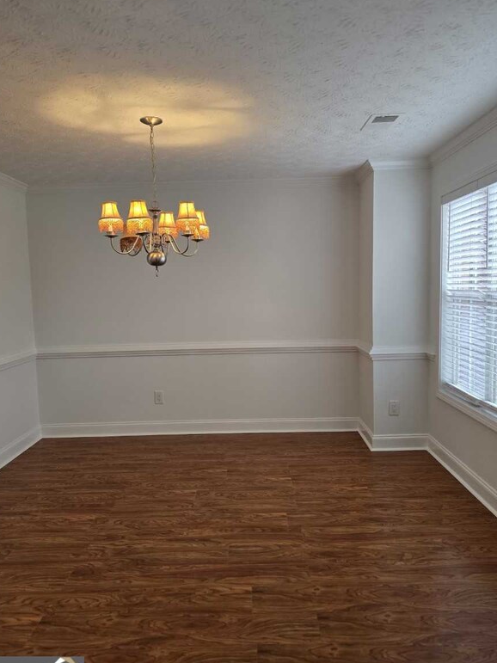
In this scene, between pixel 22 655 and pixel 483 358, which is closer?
pixel 22 655

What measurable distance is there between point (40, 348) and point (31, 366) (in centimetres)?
21

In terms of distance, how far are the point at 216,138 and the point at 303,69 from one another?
107 centimetres

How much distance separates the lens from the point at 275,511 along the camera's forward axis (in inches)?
113

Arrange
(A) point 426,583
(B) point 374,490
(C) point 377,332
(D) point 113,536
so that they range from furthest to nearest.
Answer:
(C) point 377,332 → (B) point 374,490 → (D) point 113,536 → (A) point 426,583

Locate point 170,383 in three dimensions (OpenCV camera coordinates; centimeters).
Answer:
(-81, 55, 444)

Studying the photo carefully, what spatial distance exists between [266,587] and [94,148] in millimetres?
3103

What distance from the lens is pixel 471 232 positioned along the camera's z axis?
3058mm

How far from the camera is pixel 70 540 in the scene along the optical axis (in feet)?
8.54

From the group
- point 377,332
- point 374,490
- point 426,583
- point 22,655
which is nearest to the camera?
point 22,655

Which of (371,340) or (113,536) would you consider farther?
(371,340)

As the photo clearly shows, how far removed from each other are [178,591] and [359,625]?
884 mm

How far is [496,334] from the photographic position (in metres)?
2.78

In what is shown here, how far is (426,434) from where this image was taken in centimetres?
391

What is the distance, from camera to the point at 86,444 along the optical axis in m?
4.25

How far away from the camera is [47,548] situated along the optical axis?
99.8 inches

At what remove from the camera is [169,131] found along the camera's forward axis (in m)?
2.81

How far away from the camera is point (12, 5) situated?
1549mm

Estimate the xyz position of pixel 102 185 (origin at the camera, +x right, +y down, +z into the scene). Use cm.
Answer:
(-146, -147, 422)

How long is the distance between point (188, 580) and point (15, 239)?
3.46 m

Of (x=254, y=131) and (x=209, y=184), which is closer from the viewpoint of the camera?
(x=254, y=131)

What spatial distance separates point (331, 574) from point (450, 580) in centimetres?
60

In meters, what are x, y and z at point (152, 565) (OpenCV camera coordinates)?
(-0.53, 1.29, 2.35)
